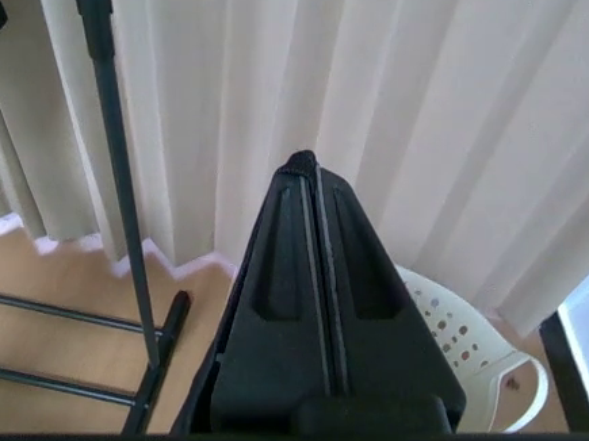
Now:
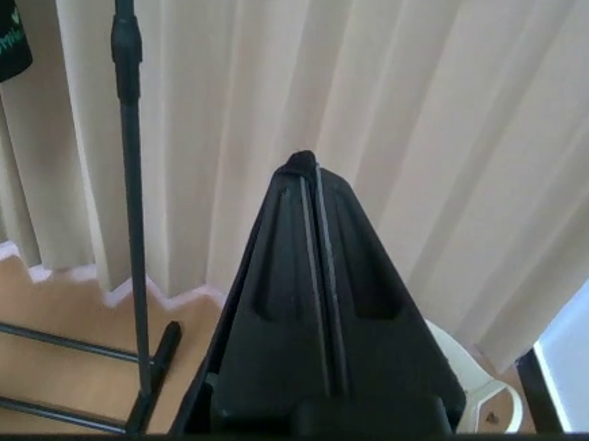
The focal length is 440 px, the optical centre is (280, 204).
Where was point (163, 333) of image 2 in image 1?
[171, 303]
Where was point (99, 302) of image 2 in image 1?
[107, 272]
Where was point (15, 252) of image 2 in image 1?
[20, 223]
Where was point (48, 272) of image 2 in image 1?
[54, 243]
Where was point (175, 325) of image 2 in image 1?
[183, 294]
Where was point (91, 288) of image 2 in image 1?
[98, 258]
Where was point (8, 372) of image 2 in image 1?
[17, 346]
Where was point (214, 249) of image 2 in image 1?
[220, 217]
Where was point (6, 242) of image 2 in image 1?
[10, 214]
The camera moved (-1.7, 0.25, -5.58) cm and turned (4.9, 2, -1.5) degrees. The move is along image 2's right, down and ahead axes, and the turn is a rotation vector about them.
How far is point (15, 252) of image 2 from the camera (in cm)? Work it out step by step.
Match in image 1: (20, 223)
Lens distortion: small
With the camera's turn undone = (20, 223) rotated by (-4.9, -2, 1.5) degrees = (-4, 255)
Disparity in x = -4 - 15 = -19 px
Pixels from centre = -4 - 280 = -284 px
Depth = (focal length * move right - pixels from centre * move ahead) / disparity = (440 * (-1.7) - (-284) * (-5.58)) / (-19) = (-748 - 1584.72) / (-19) = -2332.72 / (-19) = 122.8 cm
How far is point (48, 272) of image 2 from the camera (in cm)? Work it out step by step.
Match in image 1: (54, 243)
Lens distortion: small
With the camera's turn undone = (54, 243) rotated by (-4.9, -2, 1.5) degrees = (30, 276)
Disparity in x = 30 - 48 = -18 px
Pixels from centre = 30 - 280 = -250 px
Depth = (focal length * move right - pixels from centre * move ahead) / disparity = (440 * (-1.7) - (-250) * (-5.58)) / (-18) = (-748 - 1395) / (-18) = -2143 / (-18) = 119.1 cm
